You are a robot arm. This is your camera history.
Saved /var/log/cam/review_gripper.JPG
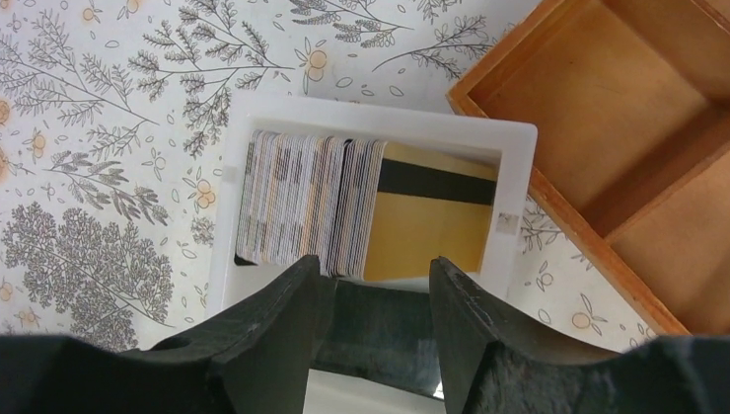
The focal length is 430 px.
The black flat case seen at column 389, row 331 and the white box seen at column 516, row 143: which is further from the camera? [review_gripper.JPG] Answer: the black flat case
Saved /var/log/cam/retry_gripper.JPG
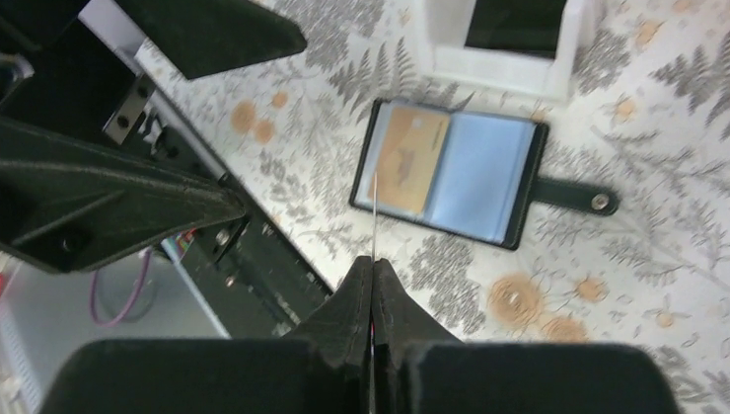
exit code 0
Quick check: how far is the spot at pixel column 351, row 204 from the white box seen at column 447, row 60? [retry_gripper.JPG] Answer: 15.1 cm
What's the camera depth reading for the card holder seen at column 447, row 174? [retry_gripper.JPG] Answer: 35.3 cm
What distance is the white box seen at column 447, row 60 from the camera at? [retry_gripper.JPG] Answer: 33.5 cm
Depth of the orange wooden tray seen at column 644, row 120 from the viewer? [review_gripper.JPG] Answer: 19.8 cm
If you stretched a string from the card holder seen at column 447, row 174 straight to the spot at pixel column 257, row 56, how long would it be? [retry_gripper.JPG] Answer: 20.0 cm
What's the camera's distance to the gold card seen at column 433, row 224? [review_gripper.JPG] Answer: 16.3 cm
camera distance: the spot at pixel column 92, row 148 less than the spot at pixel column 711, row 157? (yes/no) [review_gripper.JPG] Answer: no
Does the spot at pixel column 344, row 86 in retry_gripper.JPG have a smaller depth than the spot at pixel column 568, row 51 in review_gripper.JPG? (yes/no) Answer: no
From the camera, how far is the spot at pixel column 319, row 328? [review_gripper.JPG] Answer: 24.7 cm
